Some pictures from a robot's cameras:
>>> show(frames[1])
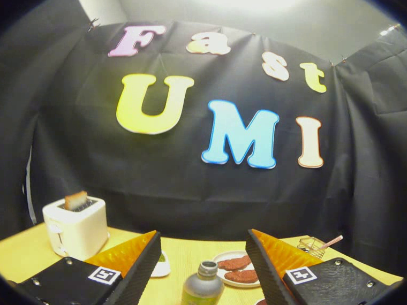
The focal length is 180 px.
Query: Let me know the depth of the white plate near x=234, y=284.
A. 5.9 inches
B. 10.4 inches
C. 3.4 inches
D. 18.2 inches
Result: B
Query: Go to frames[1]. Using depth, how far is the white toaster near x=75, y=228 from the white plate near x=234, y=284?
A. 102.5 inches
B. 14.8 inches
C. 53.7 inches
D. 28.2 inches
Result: B
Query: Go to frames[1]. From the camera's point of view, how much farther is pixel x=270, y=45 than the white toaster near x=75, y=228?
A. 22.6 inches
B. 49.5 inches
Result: A
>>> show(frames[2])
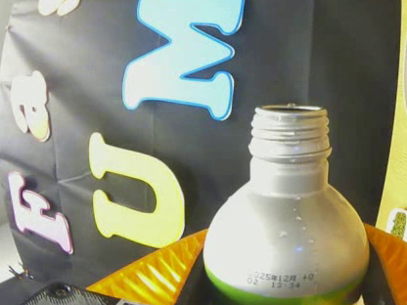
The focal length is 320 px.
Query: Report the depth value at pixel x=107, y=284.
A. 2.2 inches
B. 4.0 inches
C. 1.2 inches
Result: B
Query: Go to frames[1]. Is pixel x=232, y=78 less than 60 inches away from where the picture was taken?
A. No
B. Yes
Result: B
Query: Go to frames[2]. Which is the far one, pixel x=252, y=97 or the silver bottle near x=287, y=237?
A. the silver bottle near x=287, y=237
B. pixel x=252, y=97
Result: B
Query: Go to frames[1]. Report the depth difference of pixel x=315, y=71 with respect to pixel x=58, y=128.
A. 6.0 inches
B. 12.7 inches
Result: B
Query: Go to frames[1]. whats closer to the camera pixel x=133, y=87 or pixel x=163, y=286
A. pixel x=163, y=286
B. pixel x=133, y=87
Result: A
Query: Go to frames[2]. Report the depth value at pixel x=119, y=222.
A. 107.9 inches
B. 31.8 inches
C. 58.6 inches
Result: B
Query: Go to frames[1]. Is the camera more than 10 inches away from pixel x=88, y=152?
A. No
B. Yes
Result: B
